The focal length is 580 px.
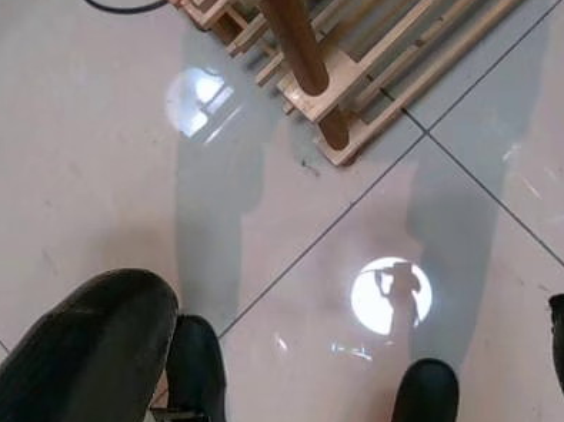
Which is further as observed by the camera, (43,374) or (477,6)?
(477,6)

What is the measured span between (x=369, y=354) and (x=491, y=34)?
39.4 cm

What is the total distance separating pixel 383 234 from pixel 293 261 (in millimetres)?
112

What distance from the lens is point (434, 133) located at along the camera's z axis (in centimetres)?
66.2

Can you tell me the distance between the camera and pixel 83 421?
0.067 m

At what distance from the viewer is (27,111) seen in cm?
78.3

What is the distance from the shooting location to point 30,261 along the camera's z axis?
30.04 inches

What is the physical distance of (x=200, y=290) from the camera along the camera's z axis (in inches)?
27.85

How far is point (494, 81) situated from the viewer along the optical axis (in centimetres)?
65.1

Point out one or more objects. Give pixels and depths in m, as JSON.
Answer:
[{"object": "floor", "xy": [46, 144], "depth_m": 0.773}]

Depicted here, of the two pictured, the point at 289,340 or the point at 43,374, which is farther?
the point at 289,340

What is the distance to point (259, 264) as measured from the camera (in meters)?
0.695

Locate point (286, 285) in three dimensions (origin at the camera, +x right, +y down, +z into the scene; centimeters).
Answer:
(0.5, 9.1, 68.5)

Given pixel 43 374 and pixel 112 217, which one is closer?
pixel 43 374

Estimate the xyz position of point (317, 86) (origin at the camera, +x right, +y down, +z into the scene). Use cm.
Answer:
(2.7, -9.2, 43.3)

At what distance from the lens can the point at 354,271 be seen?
668mm

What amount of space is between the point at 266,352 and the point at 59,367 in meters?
0.632

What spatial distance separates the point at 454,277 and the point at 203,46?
0.414m
